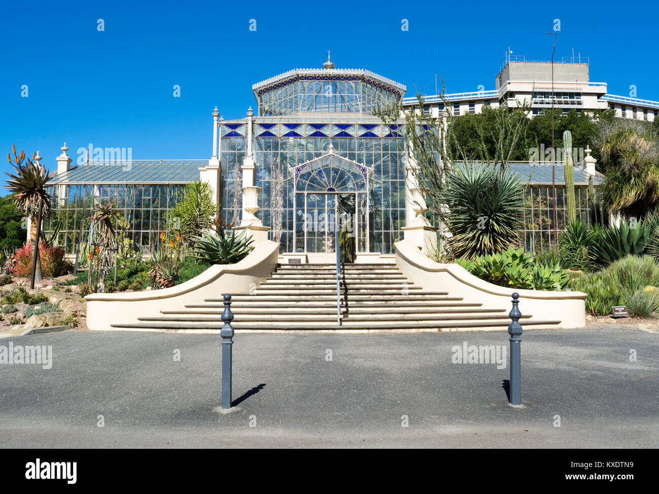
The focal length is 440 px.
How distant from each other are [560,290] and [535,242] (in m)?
11.9

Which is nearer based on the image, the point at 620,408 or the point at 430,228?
the point at 620,408

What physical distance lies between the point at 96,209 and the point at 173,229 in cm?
583

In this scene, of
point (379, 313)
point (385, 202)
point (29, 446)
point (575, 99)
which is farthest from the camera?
point (575, 99)

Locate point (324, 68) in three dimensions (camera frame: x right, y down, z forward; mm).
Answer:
(-314, -10480, 25641)

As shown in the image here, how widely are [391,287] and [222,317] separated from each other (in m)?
7.92

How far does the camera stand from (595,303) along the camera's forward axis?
416 inches

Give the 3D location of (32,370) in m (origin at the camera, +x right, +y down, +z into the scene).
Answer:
(-4.32, 1.80, 6.34)

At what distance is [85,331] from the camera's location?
9.55 metres

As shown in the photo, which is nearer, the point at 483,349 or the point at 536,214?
the point at 483,349

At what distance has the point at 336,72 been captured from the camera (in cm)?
2509

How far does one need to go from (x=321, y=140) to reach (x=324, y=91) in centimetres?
517

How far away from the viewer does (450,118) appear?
1492 centimetres

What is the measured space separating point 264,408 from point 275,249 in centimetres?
914

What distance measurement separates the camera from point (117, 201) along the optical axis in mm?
22484

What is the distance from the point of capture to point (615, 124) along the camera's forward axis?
22734 millimetres

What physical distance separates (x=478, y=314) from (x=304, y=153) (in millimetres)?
13738

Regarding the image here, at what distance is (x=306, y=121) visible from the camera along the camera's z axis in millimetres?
21703

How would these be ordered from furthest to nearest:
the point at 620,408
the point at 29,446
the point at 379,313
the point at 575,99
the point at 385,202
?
the point at 575,99 > the point at 385,202 > the point at 379,313 > the point at 620,408 > the point at 29,446

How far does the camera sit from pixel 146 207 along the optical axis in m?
22.7

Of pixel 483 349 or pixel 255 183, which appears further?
pixel 255 183

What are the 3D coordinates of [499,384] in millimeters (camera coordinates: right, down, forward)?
(2095, 1697, 5379)

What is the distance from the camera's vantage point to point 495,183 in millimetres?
12852
